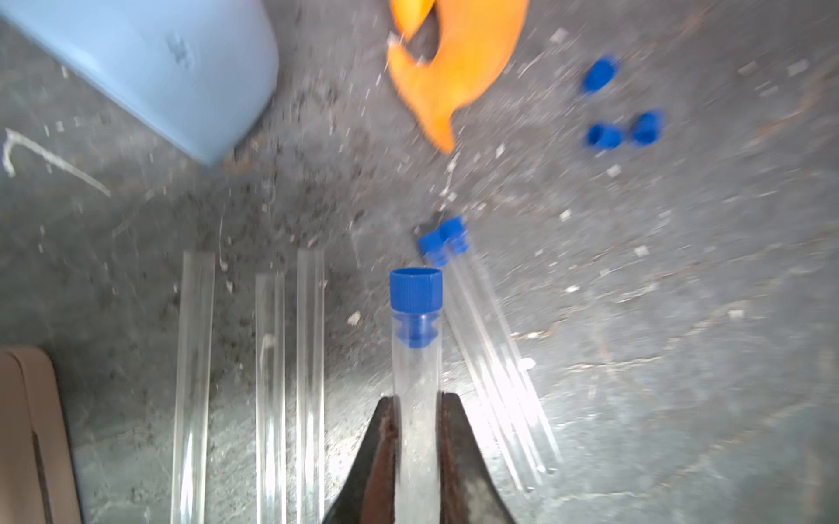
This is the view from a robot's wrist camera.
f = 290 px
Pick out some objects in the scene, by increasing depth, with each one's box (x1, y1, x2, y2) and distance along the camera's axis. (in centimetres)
blue cap: [390, 267, 443, 314]; 8.6 cm
light blue container: [0, 0, 279, 165]; 12.4 cm
clear plastic tube: [296, 249, 326, 524]; 16.8 cm
clear plastic tube: [170, 252, 215, 524]; 16.9 cm
clear plastic tube: [255, 273, 287, 524]; 17.0 cm
orange plastic object: [388, 0, 527, 153]; 17.4 cm
blue cap: [418, 229, 448, 268]; 18.1 cm
clear plastic tube: [443, 261, 544, 492]; 18.2 cm
blue cap: [439, 216, 470, 255]; 18.2 cm
clear plastic tube: [445, 229, 561, 473]; 19.2 cm
blue cap: [587, 122, 623, 149]; 20.3 cm
blue cap: [582, 55, 618, 93]; 20.3 cm
blue cap: [631, 110, 663, 146]; 20.9 cm

